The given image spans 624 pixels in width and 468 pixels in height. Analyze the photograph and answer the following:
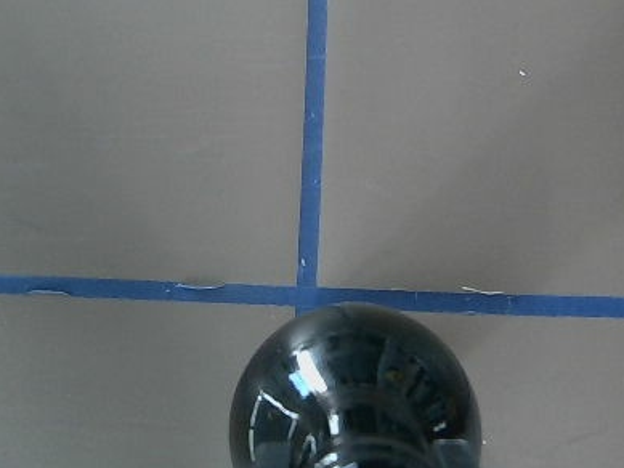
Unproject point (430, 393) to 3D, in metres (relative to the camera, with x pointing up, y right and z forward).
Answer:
(-0.042, 0.031, 0.198)

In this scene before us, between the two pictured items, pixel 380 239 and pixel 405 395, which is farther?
pixel 380 239

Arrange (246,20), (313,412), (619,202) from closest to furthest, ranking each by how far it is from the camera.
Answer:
(313,412) < (619,202) < (246,20)

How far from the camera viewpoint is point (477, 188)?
0.365 meters

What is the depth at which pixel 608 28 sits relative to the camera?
0.362m

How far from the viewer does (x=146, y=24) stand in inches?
15.27

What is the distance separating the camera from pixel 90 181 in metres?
0.386

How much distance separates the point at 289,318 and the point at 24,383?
0.463 feet

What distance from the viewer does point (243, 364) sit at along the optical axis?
14.63 inches

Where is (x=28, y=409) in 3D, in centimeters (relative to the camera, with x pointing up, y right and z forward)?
(-9.0, -14.5, 38.2)

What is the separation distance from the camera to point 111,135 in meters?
0.386

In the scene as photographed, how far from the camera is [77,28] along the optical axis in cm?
39.2

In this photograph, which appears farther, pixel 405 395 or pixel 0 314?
pixel 0 314

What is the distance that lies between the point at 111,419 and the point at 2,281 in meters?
0.092

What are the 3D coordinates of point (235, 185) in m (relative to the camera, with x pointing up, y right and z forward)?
(0.025, -0.039, 0.378)

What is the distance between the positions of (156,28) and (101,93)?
45 millimetres

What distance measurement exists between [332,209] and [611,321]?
0.472 feet

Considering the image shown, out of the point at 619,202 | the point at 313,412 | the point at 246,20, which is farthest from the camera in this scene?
the point at 246,20

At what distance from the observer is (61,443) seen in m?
0.379

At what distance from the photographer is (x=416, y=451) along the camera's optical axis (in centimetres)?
13.4

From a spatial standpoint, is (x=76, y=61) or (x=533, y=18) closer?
(x=533, y=18)

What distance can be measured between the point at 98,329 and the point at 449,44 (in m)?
0.230

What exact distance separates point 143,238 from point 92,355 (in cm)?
6.5
